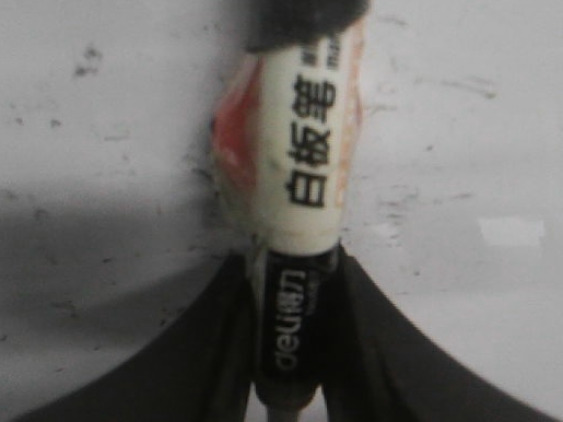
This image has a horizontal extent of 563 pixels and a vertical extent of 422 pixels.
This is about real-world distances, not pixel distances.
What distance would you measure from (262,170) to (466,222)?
5.8 centimetres

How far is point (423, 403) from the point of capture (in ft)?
0.218

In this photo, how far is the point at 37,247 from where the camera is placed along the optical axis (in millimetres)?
126

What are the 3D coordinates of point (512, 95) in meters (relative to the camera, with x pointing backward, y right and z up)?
(-0.107, 0.047, 0.023)

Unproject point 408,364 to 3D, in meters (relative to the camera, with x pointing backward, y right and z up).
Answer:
(-0.078, 0.018, -0.022)

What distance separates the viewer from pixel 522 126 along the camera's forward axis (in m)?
0.111

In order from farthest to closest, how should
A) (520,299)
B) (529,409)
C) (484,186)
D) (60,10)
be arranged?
(520,299)
(484,186)
(60,10)
(529,409)

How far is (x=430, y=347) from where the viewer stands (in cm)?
8.4

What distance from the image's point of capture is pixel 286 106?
8.4 centimetres

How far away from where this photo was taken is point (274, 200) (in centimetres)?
9.2

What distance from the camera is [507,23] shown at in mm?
99

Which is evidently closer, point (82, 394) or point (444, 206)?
point (82, 394)

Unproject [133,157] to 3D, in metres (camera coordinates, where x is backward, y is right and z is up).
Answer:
(-0.113, -0.031, 0.011)

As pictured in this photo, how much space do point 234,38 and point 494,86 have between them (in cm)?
5.3

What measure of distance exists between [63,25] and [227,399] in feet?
0.231

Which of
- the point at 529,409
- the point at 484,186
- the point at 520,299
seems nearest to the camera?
the point at 529,409

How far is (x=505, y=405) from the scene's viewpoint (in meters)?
0.068

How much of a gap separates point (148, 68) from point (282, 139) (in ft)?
0.109

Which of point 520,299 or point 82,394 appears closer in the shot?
point 82,394

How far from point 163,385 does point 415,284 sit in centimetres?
8.2

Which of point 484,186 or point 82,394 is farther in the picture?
point 484,186

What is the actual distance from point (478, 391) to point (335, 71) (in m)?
0.050

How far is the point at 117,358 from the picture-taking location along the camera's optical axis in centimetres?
14.7
